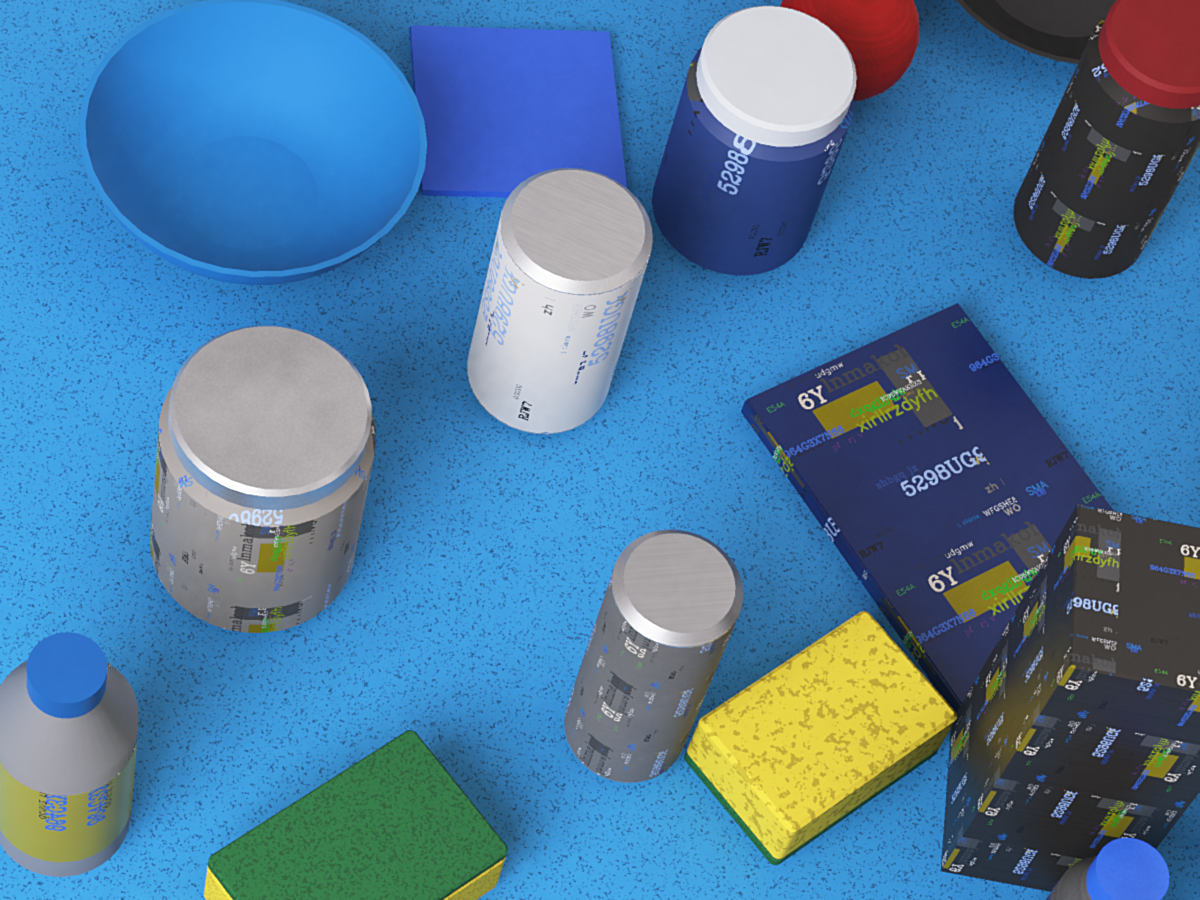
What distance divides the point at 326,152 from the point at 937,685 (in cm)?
38.2

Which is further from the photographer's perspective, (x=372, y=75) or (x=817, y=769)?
(x=372, y=75)

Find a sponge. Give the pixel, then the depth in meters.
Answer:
[819, 737], 1.317 meters

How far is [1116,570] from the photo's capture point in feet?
3.929

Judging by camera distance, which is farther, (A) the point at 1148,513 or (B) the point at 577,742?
(A) the point at 1148,513

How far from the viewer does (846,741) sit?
1.318 metres

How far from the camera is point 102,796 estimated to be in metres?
1.217

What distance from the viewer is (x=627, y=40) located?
60.80 inches

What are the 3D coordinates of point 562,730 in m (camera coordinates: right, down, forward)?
(-0.016, 0.121, 1.341)

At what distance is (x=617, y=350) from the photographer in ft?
4.535

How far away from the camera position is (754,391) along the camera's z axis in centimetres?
144.8

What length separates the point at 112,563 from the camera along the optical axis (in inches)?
53.05

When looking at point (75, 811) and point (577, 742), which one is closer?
point (75, 811)

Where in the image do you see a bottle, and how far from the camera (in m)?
(66, 757), 1.187 m

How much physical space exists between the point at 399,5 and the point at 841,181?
0.234m

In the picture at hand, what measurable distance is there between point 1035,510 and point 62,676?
1.573 ft

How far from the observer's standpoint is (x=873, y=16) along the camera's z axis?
149.6 centimetres

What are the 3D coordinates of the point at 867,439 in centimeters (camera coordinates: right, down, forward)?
(12.3, -0.5, 143.2)

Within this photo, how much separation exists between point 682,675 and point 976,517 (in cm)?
23.1
